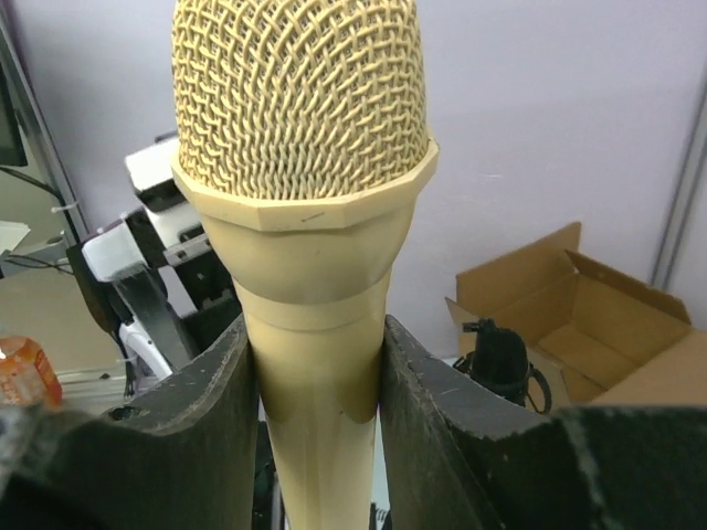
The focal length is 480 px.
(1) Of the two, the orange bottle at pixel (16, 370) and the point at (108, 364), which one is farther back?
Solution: the point at (108, 364)
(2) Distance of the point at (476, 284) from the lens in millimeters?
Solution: 757mm
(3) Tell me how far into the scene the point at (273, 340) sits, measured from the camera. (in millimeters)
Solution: 102mm
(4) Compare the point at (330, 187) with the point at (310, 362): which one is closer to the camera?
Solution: the point at (330, 187)
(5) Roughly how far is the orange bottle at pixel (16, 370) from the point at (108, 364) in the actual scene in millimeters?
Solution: 189mm
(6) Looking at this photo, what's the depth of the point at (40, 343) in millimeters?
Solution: 873mm
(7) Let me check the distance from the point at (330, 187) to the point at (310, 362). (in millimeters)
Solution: 45mm
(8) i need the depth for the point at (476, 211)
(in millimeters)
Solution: 832mm
